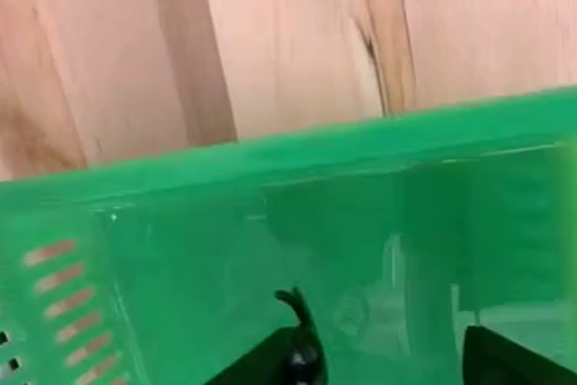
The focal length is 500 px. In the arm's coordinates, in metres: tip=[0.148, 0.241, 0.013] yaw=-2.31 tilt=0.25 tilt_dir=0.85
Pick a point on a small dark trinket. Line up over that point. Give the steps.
Small dark trinket: pixel (296, 368)
Spot straight below the gripper: (402, 308)
Gap right in the picture ≈ -0.015 m
Gap up in the picture ≈ 0.004 m
Picture right, in the arm's axes = (cos(yaw), sin(yaw)) = (cos(-2.31), sin(-2.31)) = (-0.674, -0.739)
Picture up, in the arm's axes = (-sin(yaw), cos(yaw)) = (0.739, -0.674)
Move = gap right * picture right + gap up * picture up = -0.015 * (-0.674, -0.739) + 0.004 * (0.739, -0.674) = (0.013, 0.008) m
Goal = tip + move = (0.148, 0.241) + (0.013, 0.008) = (0.161, 0.249) m
Distance to move = sqrt(0.013^2 + 0.008^2) = 0.015 m
Lined up to begin with (within 0.02 m)? 0.015 < 0.02, so yes
